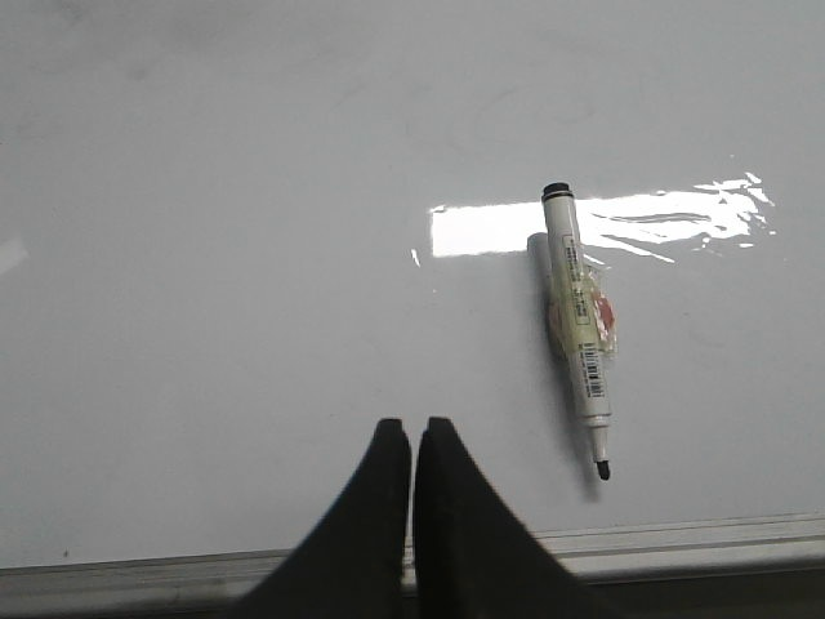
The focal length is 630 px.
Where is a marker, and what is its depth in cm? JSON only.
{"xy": [574, 325], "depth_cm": 28.9}
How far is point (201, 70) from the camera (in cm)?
37.5
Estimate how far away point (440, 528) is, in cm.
7.9
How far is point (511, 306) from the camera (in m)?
0.316
